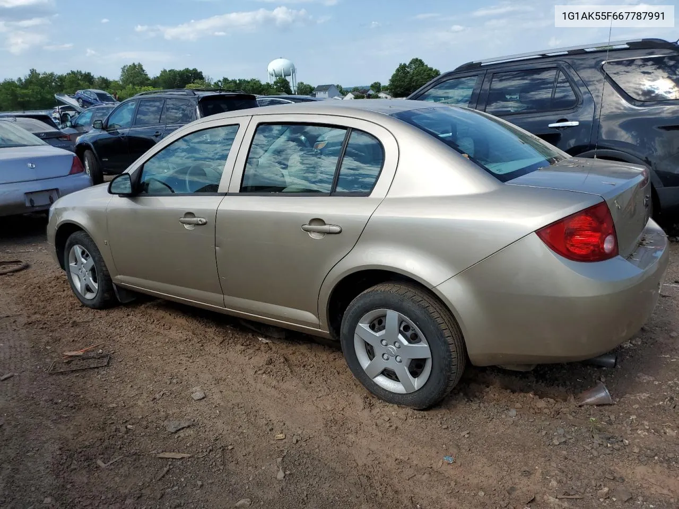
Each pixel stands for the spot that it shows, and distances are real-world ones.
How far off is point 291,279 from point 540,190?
57.4 inches

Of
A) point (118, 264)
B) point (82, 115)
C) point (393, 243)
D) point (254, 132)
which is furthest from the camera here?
point (82, 115)

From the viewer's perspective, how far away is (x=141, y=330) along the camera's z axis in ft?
14.5

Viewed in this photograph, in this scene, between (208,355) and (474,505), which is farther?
(208,355)

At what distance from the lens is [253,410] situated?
3.21 metres

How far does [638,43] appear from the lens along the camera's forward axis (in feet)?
17.9

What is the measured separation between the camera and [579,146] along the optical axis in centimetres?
571

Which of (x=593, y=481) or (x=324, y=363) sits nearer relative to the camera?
(x=593, y=481)

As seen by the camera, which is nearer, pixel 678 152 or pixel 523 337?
pixel 523 337

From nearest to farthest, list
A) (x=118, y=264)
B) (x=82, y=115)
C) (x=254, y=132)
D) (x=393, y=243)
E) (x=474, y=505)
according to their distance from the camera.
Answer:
(x=474, y=505), (x=393, y=243), (x=254, y=132), (x=118, y=264), (x=82, y=115)

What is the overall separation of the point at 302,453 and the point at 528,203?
1612 mm

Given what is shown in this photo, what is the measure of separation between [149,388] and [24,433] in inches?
27.8

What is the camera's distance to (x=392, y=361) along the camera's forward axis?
120 inches

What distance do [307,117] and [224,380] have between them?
170cm

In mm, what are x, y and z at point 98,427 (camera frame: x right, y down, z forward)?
(-1299, 933, 3072)

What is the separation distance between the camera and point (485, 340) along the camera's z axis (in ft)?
9.03

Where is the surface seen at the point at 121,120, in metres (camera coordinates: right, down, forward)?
(-4.03, -2.49, 10.56)

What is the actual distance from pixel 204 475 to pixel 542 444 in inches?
63.9

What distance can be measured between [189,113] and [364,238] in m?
6.99

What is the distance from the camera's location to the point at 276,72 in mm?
74312

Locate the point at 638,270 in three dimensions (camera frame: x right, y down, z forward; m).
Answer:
(1.41, 0.08, 2.69)

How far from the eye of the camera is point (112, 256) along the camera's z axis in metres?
4.45

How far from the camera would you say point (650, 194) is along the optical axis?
3182mm
